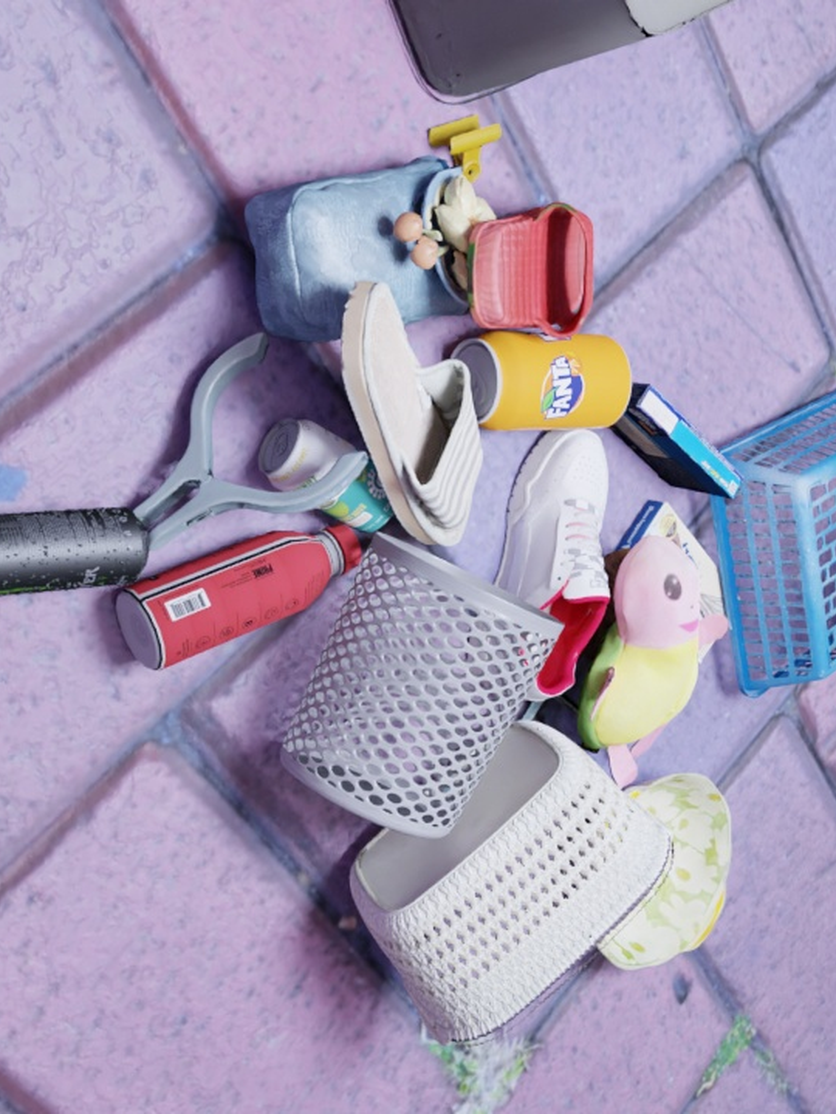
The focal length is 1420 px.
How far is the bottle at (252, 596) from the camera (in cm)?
101.5
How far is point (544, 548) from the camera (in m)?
1.142
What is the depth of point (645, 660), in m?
1.180
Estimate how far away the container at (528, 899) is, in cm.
112.7
